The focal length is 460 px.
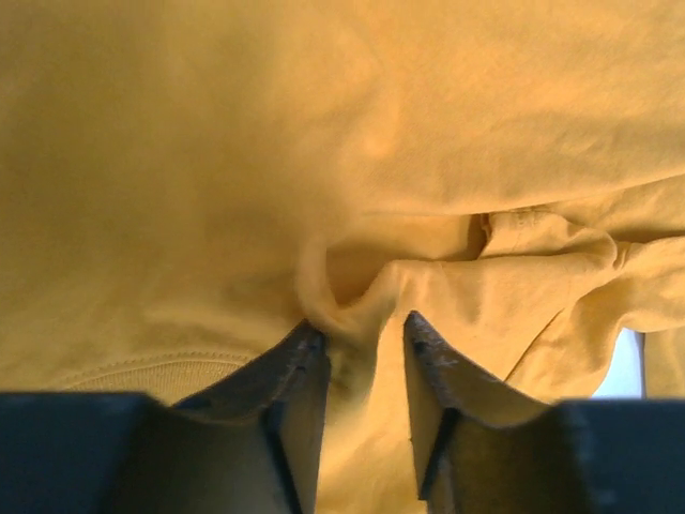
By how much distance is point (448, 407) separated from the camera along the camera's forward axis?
7.1 centimetres

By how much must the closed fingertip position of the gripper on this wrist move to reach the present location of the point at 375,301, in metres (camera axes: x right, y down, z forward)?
(0.003, -0.006, 0.001)

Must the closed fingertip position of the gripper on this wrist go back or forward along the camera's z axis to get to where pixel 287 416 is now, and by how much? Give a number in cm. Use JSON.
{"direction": "back", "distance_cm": 7.2}

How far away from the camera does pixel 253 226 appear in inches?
5.48

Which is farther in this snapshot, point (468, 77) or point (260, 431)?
point (468, 77)

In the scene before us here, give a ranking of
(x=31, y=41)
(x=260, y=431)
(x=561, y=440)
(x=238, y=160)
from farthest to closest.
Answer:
(x=238, y=160)
(x=31, y=41)
(x=260, y=431)
(x=561, y=440)

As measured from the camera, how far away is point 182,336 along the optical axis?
0.463 ft

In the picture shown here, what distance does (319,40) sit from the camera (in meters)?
0.127

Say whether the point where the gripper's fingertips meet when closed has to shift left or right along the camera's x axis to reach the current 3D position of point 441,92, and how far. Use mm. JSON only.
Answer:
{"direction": "right", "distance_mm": 24}

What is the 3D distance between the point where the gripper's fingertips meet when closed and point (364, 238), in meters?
0.027

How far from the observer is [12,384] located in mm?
129

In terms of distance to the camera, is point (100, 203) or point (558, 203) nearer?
point (100, 203)

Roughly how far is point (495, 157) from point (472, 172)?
1.0 centimetres

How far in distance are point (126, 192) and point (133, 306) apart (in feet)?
0.104

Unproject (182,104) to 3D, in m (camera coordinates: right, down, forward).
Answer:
(-0.042, -0.040, 0.123)

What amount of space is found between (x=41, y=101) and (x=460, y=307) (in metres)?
0.140

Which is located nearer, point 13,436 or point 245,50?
point 13,436

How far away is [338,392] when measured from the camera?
153 millimetres

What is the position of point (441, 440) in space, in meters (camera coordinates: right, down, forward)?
(0.015, 0.028, 0.069)

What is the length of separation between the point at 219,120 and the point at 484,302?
0.110 metres

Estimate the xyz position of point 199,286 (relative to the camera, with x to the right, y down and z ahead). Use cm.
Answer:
(-4.1, 0.9, 13.7)

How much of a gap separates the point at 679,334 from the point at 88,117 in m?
0.282

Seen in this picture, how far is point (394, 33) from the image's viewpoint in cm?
13.7

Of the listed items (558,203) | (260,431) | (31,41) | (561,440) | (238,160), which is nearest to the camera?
(561,440)

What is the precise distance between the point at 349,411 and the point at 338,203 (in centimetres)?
7.3

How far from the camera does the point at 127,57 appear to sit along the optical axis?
115mm

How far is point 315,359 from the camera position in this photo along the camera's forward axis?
108 millimetres
